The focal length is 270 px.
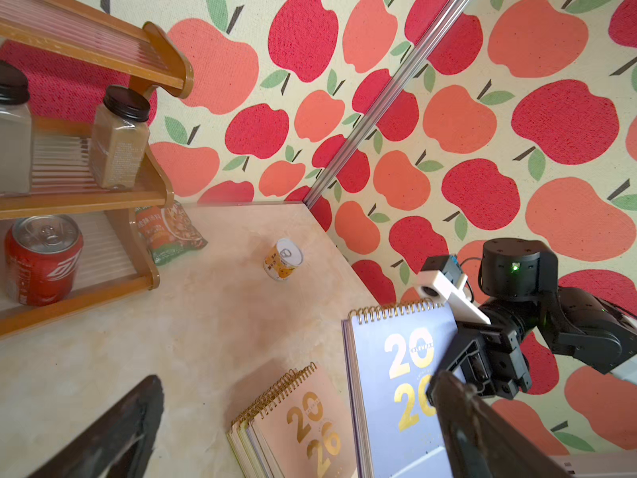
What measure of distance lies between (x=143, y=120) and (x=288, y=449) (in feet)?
1.330

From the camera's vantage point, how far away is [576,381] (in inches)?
26.70

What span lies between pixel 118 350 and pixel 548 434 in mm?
961

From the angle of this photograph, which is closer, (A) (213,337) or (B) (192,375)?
(B) (192,375)

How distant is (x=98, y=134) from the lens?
0.270m

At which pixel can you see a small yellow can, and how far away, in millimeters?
(283, 258), 587 millimeters

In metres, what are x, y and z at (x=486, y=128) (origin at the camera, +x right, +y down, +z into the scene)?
(0.419, -0.262, 0.713)

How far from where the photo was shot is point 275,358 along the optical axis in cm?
48.9

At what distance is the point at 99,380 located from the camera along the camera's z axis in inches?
12.14

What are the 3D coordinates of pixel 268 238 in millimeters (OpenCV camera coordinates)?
(-134, -2, 701)

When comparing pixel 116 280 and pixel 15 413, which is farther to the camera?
pixel 116 280

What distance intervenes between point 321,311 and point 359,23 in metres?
0.614

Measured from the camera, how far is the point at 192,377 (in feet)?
1.245

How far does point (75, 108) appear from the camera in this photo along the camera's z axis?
351mm

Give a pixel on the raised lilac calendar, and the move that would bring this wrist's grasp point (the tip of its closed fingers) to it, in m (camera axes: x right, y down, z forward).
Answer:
(397,385), offset (0.081, 0.080, 0.167)

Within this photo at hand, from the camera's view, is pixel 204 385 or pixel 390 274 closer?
pixel 204 385

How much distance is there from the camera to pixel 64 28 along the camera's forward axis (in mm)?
216

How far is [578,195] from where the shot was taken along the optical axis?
64.0 centimetres

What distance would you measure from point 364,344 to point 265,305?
0.339 meters
